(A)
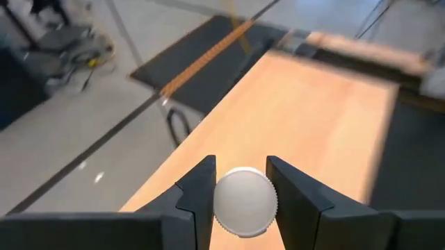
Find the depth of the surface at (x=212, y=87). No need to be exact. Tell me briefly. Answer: Maybe 6ft.
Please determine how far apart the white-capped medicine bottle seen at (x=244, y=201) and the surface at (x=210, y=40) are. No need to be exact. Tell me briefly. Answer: Roughly 8ft.
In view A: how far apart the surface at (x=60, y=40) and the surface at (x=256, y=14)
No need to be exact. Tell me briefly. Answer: I get 7ft.
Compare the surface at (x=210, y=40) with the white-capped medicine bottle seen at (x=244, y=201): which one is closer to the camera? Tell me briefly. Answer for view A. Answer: I'd say the white-capped medicine bottle seen at (x=244, y=201).
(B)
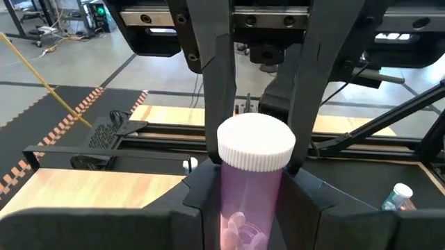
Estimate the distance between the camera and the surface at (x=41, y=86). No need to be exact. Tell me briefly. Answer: 8ft or so.
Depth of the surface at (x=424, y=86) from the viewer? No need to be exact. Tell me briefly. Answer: Depth: 9ft.
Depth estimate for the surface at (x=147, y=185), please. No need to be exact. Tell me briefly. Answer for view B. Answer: That's 1ft.
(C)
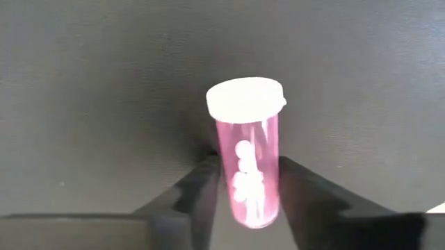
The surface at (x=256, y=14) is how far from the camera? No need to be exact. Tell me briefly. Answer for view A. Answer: Depth: 9ft.
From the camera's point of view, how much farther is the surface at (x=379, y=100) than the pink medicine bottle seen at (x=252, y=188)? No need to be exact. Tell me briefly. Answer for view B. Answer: Around 8ft deeper.
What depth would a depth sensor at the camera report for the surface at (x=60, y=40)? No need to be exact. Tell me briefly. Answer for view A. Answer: Close to 8ft.
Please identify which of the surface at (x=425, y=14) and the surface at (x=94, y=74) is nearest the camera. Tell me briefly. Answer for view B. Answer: The surface at (x=425, y=14), it seems.
